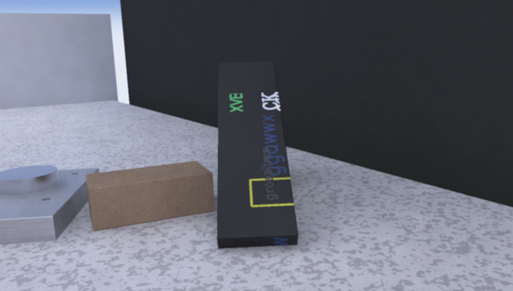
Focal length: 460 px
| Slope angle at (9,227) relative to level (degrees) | 90 |
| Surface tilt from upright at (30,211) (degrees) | 90 |
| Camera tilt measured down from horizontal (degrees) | 11 |
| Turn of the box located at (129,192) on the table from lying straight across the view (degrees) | 23 |
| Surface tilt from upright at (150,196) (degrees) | 0 |
